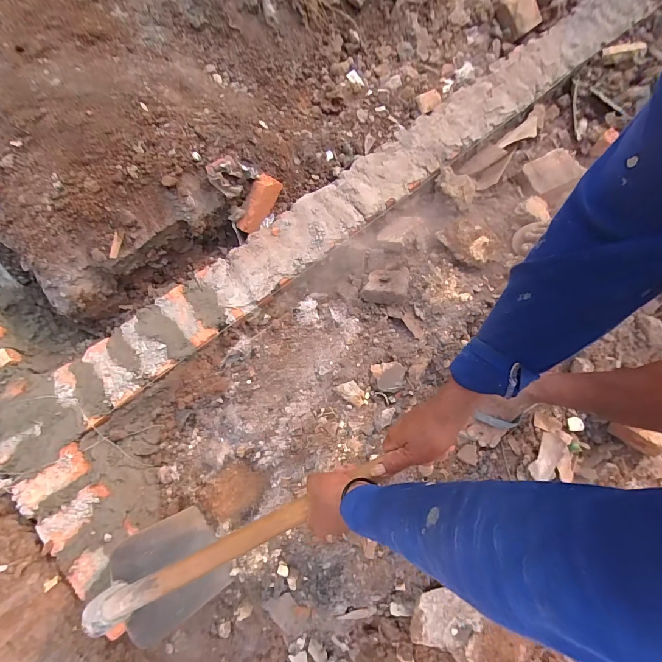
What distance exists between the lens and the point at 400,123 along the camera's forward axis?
105.2 cm

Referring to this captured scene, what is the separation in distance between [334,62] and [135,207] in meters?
0.742

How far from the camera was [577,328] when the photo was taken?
330mm

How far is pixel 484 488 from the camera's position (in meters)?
0.293

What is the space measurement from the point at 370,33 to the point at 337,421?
1.182 meters

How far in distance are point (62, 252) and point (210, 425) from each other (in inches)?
20.86

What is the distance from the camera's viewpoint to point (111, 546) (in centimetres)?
77.6

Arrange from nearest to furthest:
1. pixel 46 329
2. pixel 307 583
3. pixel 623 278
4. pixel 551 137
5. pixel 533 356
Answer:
pixel 623 278
pixel 533 356
pixel 307 583
pixel 46 329
pixel 551 137

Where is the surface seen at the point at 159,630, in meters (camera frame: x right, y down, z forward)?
(-0.308, 0.536, 0.631)

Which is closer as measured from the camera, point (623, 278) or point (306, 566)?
point (623, 278)

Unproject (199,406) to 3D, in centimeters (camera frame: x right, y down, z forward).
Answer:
(-33.3, 19.2, 89.3)

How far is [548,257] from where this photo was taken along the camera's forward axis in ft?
1.054

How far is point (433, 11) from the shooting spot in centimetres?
113.6

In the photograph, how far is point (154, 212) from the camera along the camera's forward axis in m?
0.845

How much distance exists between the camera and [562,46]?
3.832ft

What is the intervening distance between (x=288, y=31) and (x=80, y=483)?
51.71 inches

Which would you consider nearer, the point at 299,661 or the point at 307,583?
the point at 307,583

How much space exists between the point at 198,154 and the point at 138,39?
38.9 cm

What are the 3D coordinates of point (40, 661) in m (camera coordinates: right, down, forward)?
(-0.567, 0.644, 0.688)

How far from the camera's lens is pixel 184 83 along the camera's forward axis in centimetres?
92.0

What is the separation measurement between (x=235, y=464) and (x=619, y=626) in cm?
70.1

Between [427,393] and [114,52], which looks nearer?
[427,393]

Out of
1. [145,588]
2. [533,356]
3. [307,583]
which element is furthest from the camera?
[307,583]
